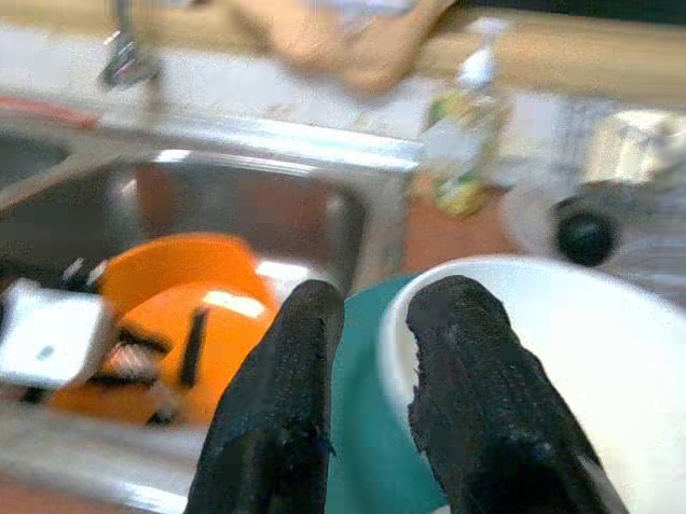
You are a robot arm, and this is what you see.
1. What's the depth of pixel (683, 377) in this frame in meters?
0.207
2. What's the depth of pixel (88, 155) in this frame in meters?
0.543
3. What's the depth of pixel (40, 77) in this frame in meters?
0.649
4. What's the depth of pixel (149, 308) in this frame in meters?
0.471
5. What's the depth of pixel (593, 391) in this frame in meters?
0.234
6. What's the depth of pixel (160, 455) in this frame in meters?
0.213
